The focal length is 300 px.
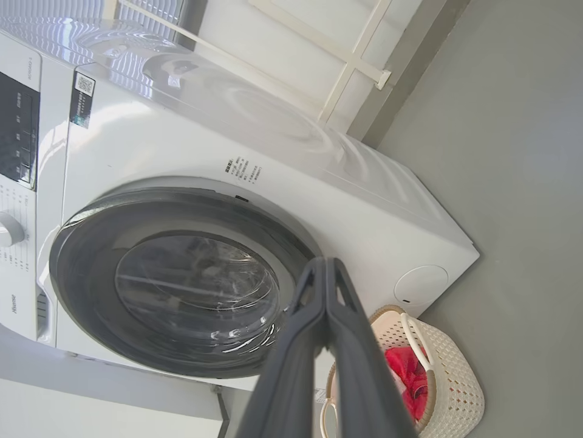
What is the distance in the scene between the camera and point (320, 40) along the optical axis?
1.023 metres

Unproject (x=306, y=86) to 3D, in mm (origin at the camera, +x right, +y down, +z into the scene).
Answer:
(59, -499, 1117)

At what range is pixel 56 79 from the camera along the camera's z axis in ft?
1.178

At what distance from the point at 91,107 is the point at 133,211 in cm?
13.5

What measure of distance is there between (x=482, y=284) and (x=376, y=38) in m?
0.966

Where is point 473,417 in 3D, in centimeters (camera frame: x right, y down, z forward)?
(26.0, 28.4, 39.9)

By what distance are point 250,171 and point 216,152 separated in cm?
5.1

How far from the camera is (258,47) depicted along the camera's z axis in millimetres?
1048

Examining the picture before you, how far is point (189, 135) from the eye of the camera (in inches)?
15.45

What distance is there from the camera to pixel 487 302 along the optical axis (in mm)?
490

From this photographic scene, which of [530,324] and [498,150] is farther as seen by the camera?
[498,150]

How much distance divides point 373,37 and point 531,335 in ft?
3.489

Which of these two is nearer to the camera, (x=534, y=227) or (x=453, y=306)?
(x=534, y=227)

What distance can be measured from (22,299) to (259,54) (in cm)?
96.1

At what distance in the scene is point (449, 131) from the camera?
751 millimetres

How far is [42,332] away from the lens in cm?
59.1

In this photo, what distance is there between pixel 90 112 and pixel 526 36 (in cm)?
85.2

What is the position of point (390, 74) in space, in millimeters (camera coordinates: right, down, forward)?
(353, -518, 1036)

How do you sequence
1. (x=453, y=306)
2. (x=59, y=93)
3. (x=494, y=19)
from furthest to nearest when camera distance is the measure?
(x=494, y=19)
(x=453, y=306)
(x=59, y=93)

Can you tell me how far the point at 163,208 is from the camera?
402mm

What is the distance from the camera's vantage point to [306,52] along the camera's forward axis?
105.2 cm

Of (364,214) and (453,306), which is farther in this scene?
(453,306)

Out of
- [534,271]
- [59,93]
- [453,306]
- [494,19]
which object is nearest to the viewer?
[59,93]
